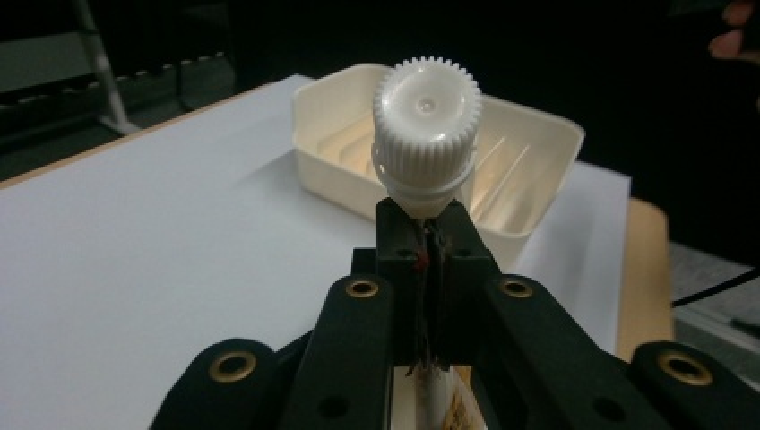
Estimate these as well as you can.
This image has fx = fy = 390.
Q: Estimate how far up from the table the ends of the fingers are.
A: The drop is 5.9 inches.
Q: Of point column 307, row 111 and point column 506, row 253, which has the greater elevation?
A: It's point column 307, row 111.
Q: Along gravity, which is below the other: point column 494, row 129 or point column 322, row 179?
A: It's point column 322, row 179.
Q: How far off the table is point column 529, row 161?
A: Its height is 2.1 inches.
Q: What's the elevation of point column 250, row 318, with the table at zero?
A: Its height is 0.0 inches.
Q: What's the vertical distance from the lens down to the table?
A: The camera is at 8.9 inches.
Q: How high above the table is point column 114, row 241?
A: Its height is 0.0 inches.
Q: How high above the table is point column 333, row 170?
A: Its height is 1.8 inches.
